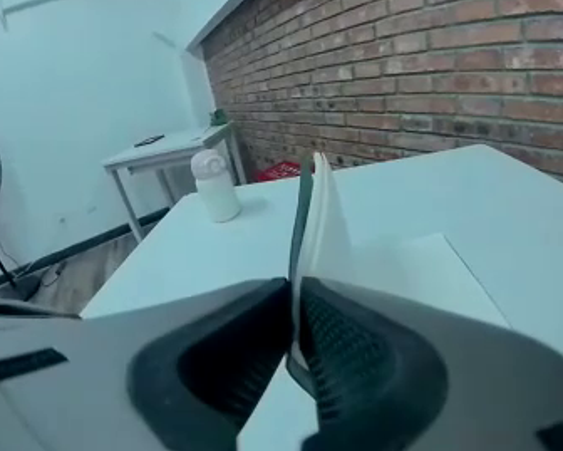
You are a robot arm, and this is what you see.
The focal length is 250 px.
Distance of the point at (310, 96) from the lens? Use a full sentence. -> Seen from the camera, the point at (310, 96) lies at a depth of 1.0 m.
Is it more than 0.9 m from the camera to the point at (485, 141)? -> no
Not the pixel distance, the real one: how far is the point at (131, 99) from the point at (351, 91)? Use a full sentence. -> Between the point at (131, 99) and the point at (351, 91), the distance is 1.9 m.
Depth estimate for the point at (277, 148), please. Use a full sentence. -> From the viewpoint of this photo, the point at (277, 148) is 1.4 m away.
